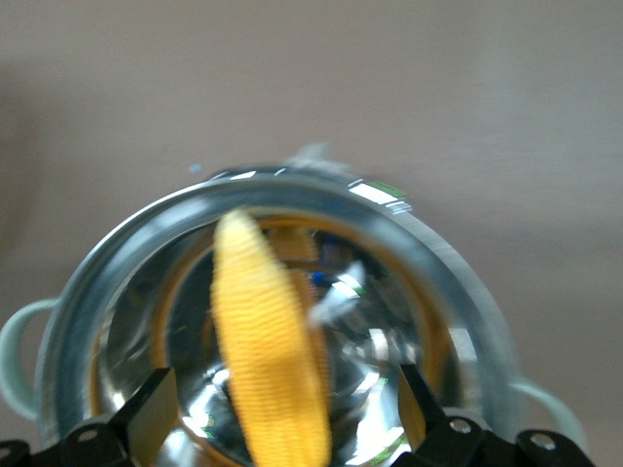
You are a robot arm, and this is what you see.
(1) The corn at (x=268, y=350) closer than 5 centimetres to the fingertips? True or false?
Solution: true
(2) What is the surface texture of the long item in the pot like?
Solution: Bumpy, with rows of kernels
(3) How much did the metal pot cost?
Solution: Can't tell from the photo
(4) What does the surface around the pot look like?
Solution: It is a plain, smooth, greyish-beige surface.
